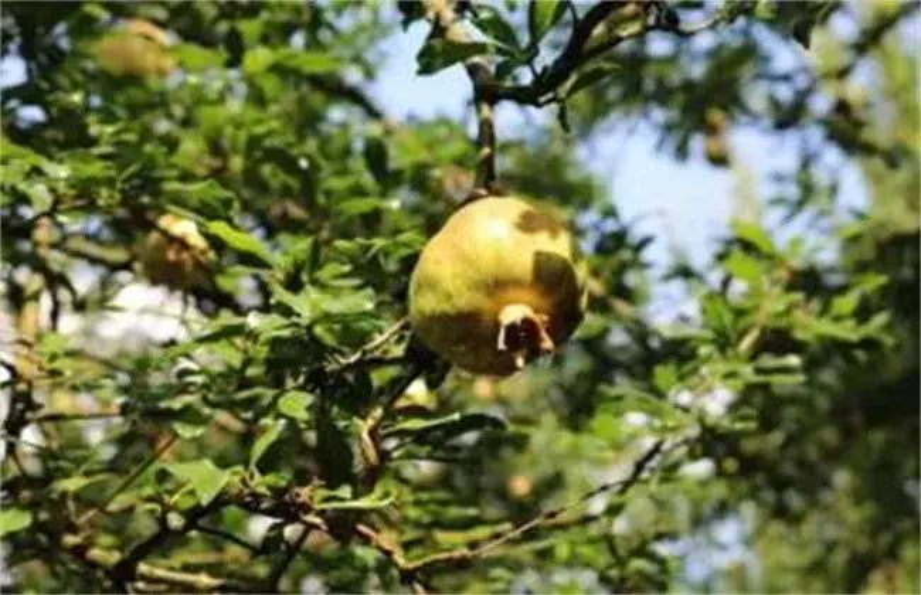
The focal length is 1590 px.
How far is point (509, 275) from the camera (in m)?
1.867
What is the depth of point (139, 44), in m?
3.957
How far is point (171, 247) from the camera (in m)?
3.270
